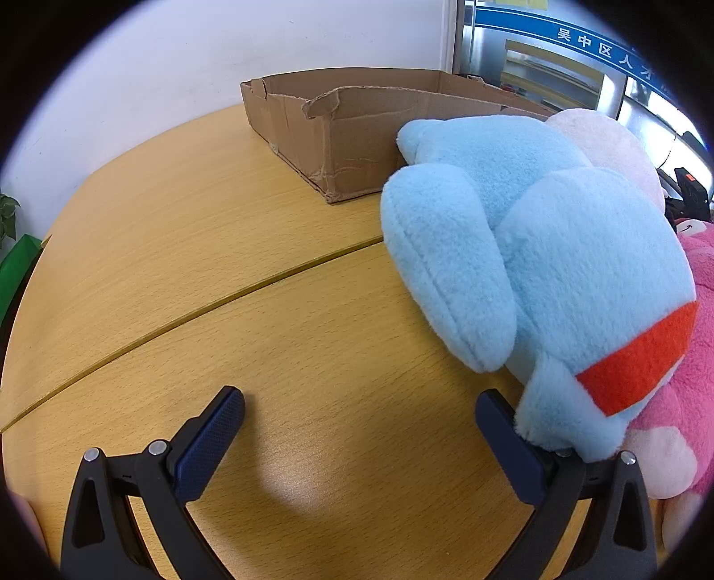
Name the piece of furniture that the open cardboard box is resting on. The wooden table
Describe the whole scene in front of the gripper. A light wooden table with a dark seam across it fills most of the view, with a black two-fingered gripper at the bottom. Plush toys in light blue and pink are on the right, and an open cardboard box sits toward the back. Behind the table are a white wall and a glass area with a blue banner bearing Chinese characters.
Compare the depth of the wooden table at pixel (223, 268) and the spot at (274, 155); which is closer to the camera? wooden table at pixel (223, 268)
